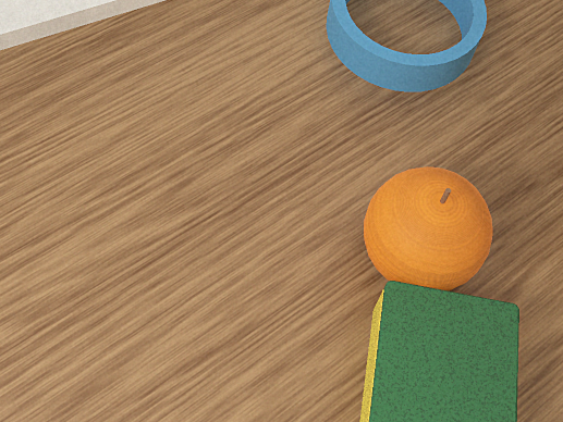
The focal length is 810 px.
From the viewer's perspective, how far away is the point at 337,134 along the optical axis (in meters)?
0.45

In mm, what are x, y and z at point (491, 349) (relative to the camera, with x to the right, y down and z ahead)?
(94, 62, 358)

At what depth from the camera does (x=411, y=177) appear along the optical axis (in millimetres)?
377

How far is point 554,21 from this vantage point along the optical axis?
50.4 centimetres

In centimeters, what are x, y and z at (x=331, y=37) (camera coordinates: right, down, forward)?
(3.0, -10.2, 47.4)

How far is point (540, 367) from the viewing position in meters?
0.39

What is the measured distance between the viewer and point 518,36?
49.6 centimetres

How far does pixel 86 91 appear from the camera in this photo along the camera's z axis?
1.468ft

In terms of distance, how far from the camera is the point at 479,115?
0.46 meters

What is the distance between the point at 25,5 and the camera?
1.500 feet

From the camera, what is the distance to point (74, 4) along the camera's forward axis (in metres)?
0.46

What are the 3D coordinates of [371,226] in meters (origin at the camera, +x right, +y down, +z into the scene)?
(0.043, 0.007, 0.379)
